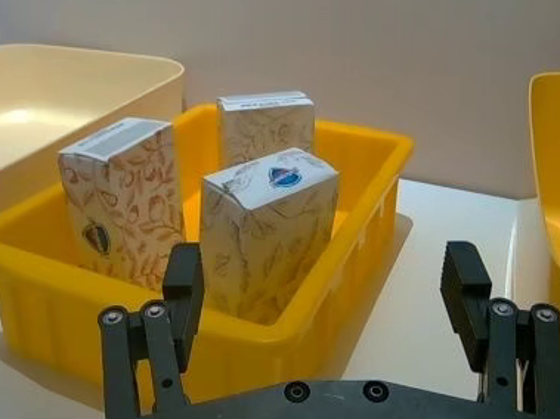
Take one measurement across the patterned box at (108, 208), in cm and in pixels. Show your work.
True size: about 6.6 cm
Edges: (69, 213), (180, 199)
Size in the image = sqrt((180 - 69)^2 + (213 - 199)^2) = 112 px
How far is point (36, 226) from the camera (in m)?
0.32
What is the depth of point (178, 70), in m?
0.56
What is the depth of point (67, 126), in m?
0.62
